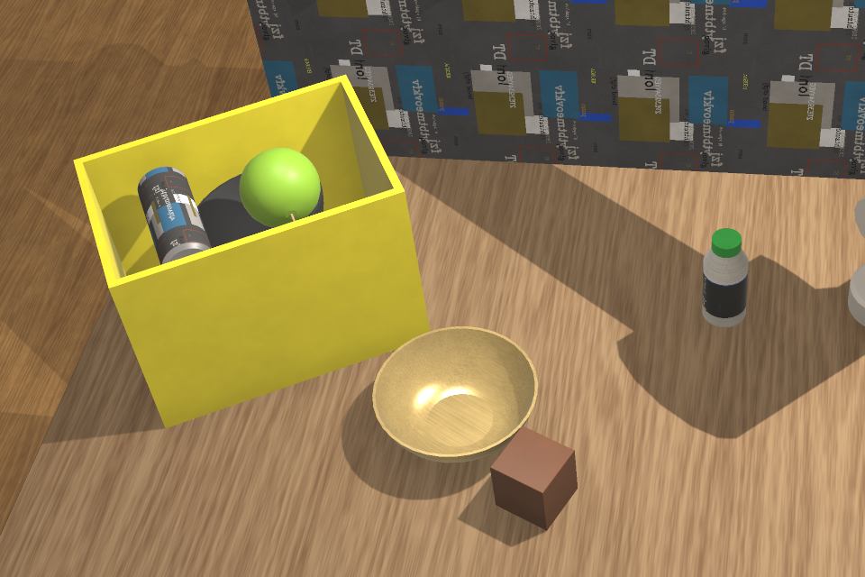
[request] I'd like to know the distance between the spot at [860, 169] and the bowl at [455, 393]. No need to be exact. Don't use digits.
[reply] Eighty-seven centimetres
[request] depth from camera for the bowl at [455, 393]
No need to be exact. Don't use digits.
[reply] One hundred fifty-eight centimetres
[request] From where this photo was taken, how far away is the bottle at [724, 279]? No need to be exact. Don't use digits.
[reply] One hundred fifty-five centimetres
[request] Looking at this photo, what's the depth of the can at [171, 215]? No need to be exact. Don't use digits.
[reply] One hundred fifty-two centimetres
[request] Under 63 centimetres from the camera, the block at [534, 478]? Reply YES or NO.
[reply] NO
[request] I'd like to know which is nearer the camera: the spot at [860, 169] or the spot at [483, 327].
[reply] The spot at [483, 327]
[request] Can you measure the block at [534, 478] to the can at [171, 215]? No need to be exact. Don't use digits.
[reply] Forty-five centimetres
